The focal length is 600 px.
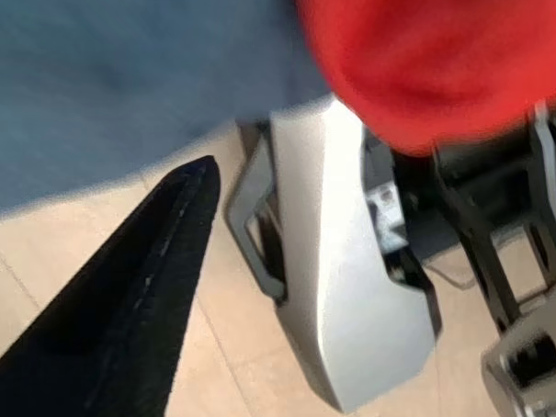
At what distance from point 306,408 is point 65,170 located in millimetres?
1109

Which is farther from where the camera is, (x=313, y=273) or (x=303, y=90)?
(x=313, y=273)

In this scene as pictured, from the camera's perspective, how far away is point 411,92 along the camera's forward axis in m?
0.151

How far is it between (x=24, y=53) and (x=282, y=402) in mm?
1114

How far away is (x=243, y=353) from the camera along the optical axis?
1070 millimetres

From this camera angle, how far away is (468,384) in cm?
129.6

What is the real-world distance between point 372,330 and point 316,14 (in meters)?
0.635

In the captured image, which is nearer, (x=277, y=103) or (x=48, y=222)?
(x=277, y=103)

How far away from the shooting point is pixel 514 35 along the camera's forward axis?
0.444ft

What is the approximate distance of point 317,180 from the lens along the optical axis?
0.584 meters

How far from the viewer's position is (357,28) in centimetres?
13.3

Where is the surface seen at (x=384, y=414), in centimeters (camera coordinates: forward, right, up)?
(127.3, 23.1, -44.3)

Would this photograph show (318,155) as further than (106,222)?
No

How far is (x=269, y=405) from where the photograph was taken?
3.791ft

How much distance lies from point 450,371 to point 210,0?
49.32 inches

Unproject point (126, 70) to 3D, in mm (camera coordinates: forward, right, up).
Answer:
(140, -32, 30)

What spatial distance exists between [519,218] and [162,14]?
2.160 ft

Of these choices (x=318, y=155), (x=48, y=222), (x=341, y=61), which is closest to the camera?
(x=341, y=61)

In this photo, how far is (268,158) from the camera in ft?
1.937

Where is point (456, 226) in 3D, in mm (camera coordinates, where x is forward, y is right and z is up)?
(711, 218, -22)

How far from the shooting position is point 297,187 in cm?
59.5

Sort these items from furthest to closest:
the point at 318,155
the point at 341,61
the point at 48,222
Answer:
the point at 48,222 → the point at 318,155 → the point at 341,61

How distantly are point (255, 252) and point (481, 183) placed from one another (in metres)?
0.259
